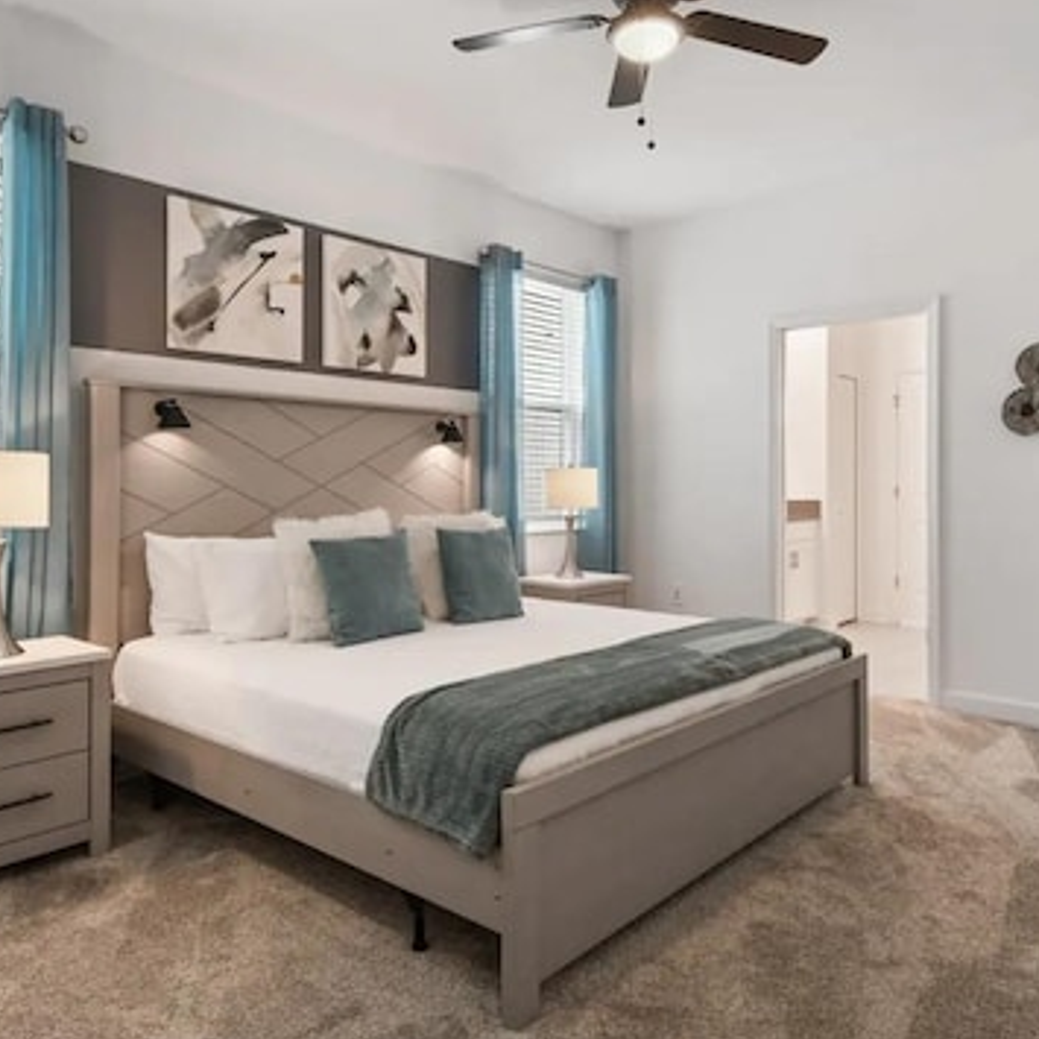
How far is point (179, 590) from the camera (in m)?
3.35
